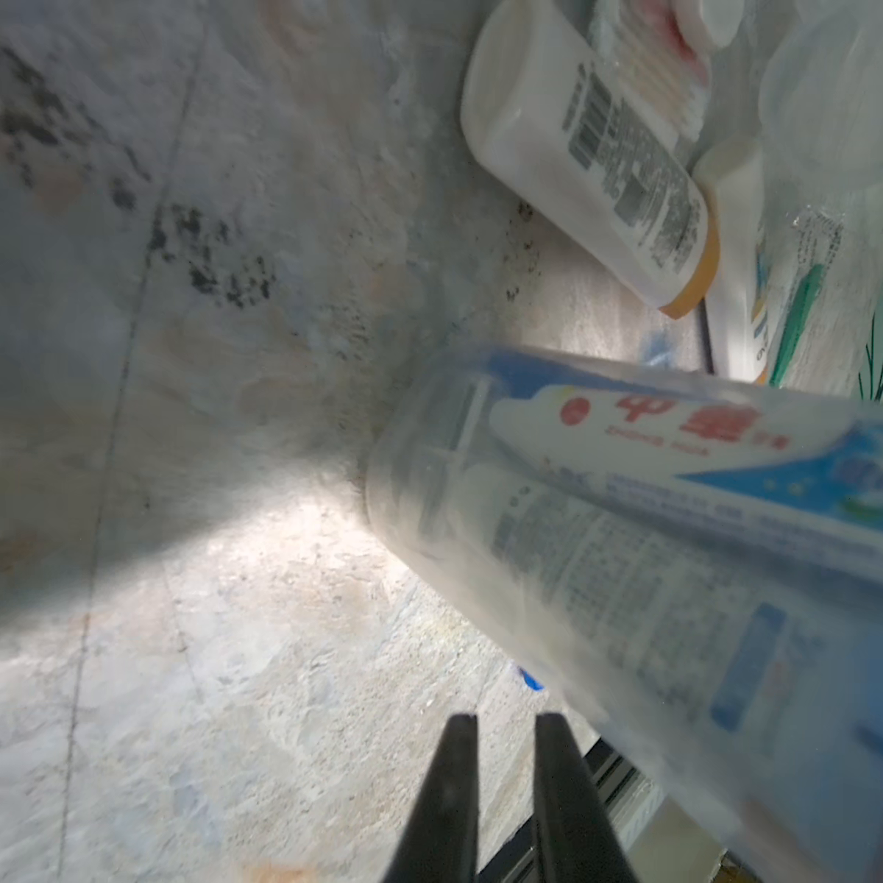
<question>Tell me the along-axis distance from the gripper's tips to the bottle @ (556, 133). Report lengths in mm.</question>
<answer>~77 millimetres</answer>
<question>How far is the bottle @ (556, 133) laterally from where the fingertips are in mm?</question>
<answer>13 millimetres to the right</answer>
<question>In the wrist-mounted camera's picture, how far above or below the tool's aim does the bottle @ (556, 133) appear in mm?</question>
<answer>98 millimetres up</answer>
